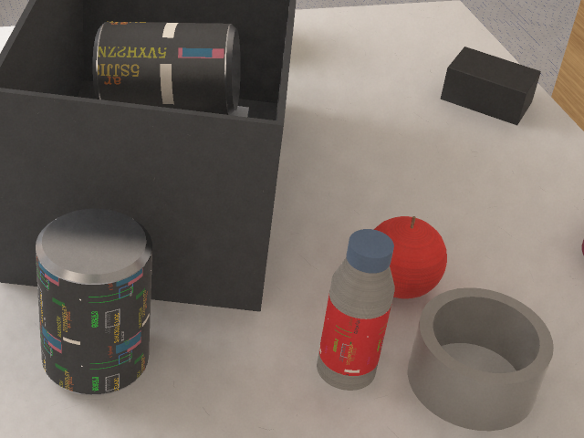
Compared to the spot at (490, 422), how much farther from the lens is the box at (490, 85)? I need it in cm. Use a full sentence.
Answer:
The front-to-back separation from the spot at (490, 422) back to the box at (490, 85) is 31.7 centimeters.
Is the gap between the camera and the can at (94, 300) smaller than 40 centimeters? Write 1 for yes and 0 for no.
Answer:
0
Which is at a greater distance from the camera, the spot at (568, 182) or the spot at (452, 310)? Use a full sentence.
Answer:
When the spot at (568, 182) and the spot at (452, 310) are compared by camera distance, the farther is the spot at (568, 182).
is the camera less than 36 centimeters away from the spot at (253, 271)
Write 1 for yes and 0 for no.
Answer:
0
Could you estimate how much farther the spot at (181, 24) is from the camera than the spot at (119, 165)? I need it in cm. Use a full sentence.
Answer:
The spot at (181, 24) is farther from the camera than the spot at (119, 165) by 11.9 centimeters.
the depth at the spot at (70, 267)? I need it in cm. Use a full sentence.
Answer:
Along the camera's viewing axis, the spot at (70, 267) is 64.7 centimeters out.
how far between the box at (490, 85) and the can at (94, 300)
I need it in cm. Use a full sentence.
Answer:
From the box at (490, 85) to the can at (94, 300) it is 53.3 centimeters.
dist the spot at (70, 267) to the spot at (568, 182)? I need it in cm. Use a full sentence.
Answer:
The 3D distance between the spot at (70, 267) and the spot at (568, 182) comes to 52.2 centimeters.
